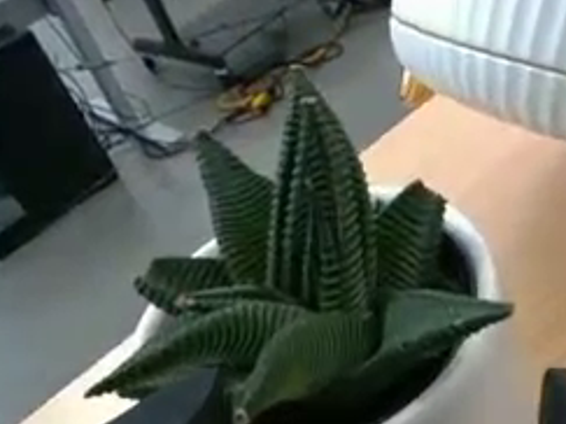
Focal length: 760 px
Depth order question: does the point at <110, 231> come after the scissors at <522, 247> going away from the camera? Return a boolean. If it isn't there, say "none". none
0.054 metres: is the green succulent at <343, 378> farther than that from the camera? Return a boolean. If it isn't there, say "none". true
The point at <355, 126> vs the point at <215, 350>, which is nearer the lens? the point at <215, 350>
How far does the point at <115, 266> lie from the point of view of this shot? approximately 2.1 metres
